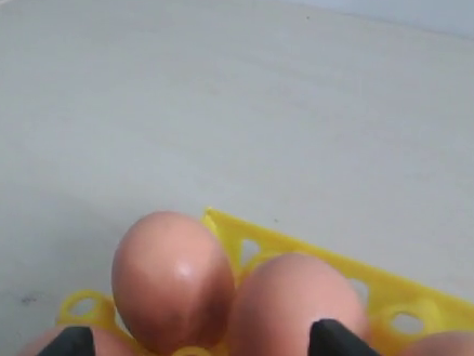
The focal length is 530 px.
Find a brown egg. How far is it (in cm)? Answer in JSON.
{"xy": [172, 278], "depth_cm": 16.8}
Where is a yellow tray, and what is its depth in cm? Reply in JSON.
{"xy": [406, 311], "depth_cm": 18.3}
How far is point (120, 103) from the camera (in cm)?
38.3
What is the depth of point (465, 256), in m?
0.242
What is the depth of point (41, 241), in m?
0.287
